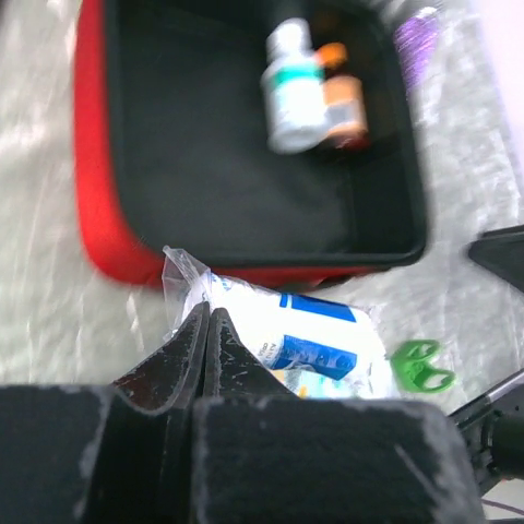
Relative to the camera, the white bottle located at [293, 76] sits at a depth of 35 cm.
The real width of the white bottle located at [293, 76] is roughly 5 cm.
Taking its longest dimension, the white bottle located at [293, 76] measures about 11 cm.
